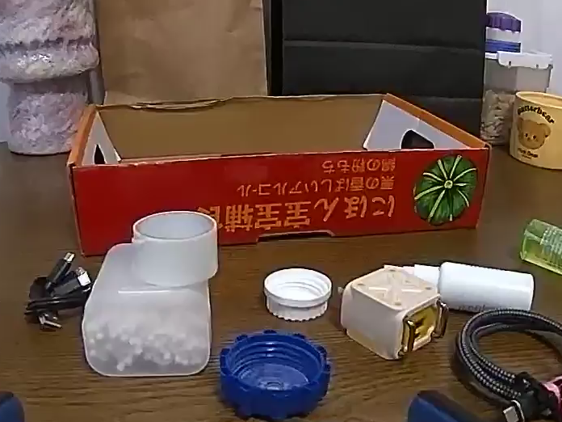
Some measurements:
Would the mug need a longer hook than the small white cap at column 298, row 293 to pull it in to the camera?
Answer:
Yes.
In pixel coordinates where y counts downward from the top row, which of the cream charger or the vase has the larger y value?
Answer:
The cream charger.
If the camera may only move in a straight line, which of the small white cap at column 298, row 293 or the mug is the shorter trip to bump?
Answer:
The small white cap.
Using the usual image convention with the origin at the top-left corner, which has a greater row index: the mug or the cream charger?
Answer:
The cream charger.
If a robot mixed up left and right and fetched what it thought was the right one of the vase and the blue cap at column 274, row 376 in this image, which would it bring, the vase or the blue cap at column 274, row 376?
Answer:
The vase.
Along the camera's left-right direction, which way would the blue cap at column 274, row 376 have to move to get farther from the vase: right or left?
Answer:
Right.
